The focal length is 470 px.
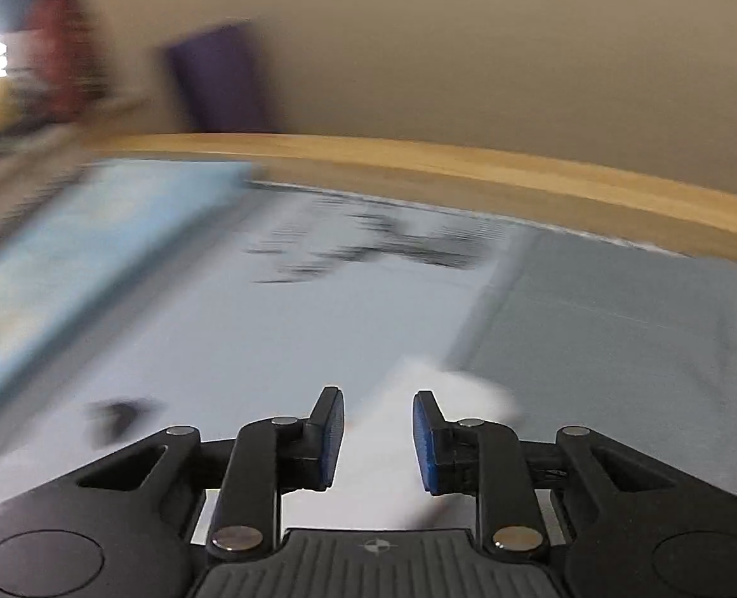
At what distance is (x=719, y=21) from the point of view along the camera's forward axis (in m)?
0.48

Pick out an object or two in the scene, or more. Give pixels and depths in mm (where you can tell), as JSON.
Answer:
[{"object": "beige wall", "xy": [511, 4], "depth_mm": 664}, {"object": "shirt", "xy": [447, 397]}, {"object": "wooden bed rail", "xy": [511, 176], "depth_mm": 479}]

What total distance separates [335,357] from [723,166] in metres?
0.72

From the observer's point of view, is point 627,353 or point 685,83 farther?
point 685,83

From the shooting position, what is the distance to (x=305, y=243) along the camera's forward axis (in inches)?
20.14

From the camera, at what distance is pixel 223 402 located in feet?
1.17

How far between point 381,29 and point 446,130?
236 millimetres

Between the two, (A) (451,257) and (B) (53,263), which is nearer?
(A) (451,257)

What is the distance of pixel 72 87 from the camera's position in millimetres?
913

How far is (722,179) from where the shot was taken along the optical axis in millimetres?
627

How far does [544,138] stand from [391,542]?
0.85 metres

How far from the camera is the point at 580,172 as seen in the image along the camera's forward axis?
0.47m

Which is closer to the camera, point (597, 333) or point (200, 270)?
point (597, 333)

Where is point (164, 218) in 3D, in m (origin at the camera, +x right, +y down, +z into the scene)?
(-0.277, -0.108, 0.598)

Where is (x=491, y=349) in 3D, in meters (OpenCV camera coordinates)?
(0.091, 0.037, 0.346)

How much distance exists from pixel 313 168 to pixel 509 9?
1.480 ft

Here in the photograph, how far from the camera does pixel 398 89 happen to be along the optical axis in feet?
2.82

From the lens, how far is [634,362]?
306 millimetres
